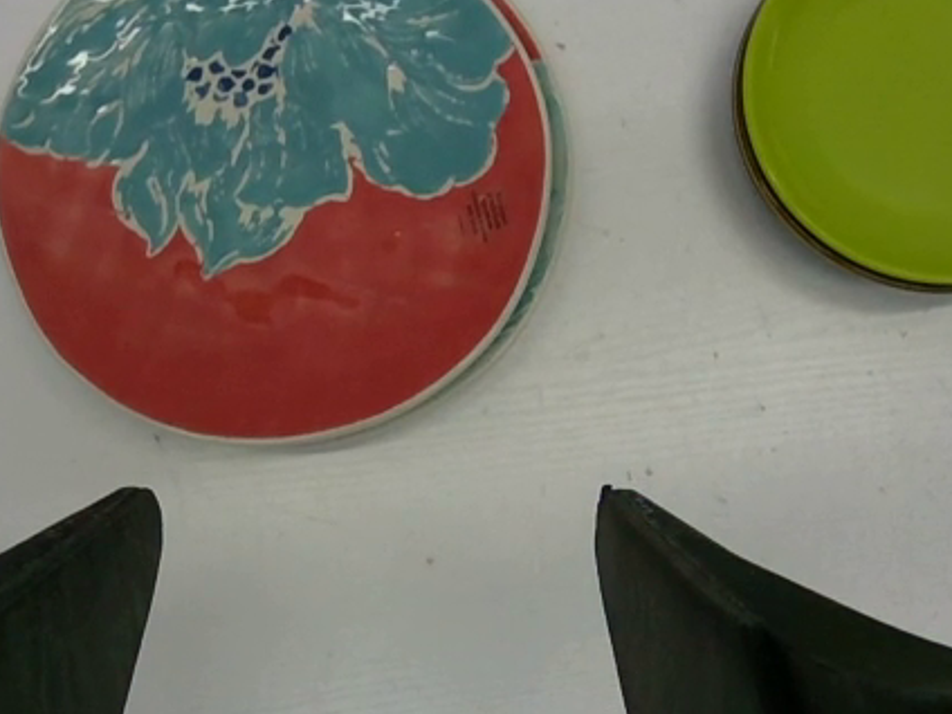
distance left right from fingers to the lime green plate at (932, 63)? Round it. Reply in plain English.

Taken left-right from the claw, the lime green plate at (932, 63) is located 21 cm to the right.

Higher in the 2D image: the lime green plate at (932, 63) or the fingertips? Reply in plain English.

The lime green plate at (932, 63) is higher in the 2D image.

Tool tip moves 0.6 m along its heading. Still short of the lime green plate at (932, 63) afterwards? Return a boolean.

false

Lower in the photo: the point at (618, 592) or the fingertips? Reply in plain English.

In the photo, the point at (618, 592) appears lower than the fingertips.

